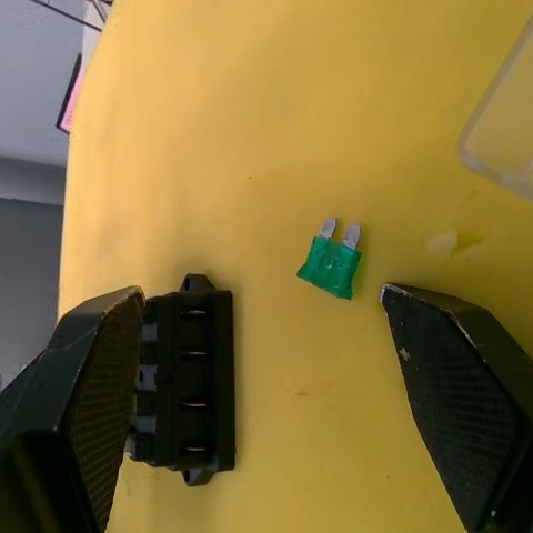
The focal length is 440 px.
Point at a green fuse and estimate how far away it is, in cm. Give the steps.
Pixel: (330, 265)
Edge pixels: (323, 288), (352, 225)
Size in the image = sqrt((352 - 323)^2 + (288 - 225)^2) = 69 px
Actual size ≈ 1.7 cm
Distance = focal length * actual size / size in the image = 440 * 1.7 / 69 = 10.8 cm
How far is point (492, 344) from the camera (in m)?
0.07
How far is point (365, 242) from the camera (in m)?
0.10
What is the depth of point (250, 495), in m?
0.13
